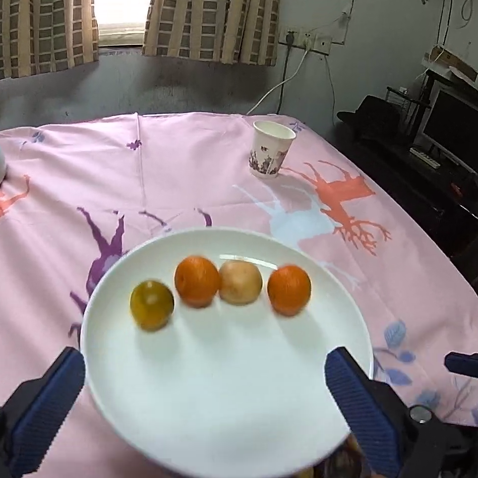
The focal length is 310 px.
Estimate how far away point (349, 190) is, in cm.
47.9
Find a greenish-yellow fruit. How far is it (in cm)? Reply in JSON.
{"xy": [152, 304], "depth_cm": 25.6}
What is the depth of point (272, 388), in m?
0.243
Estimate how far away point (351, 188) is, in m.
0.482
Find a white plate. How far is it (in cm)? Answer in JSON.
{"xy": [229, 396], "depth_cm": 23.6}
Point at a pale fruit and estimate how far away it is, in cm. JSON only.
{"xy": [240, 281], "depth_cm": 28.9}
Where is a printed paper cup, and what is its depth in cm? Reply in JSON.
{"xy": [271, 149], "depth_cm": 45.6}
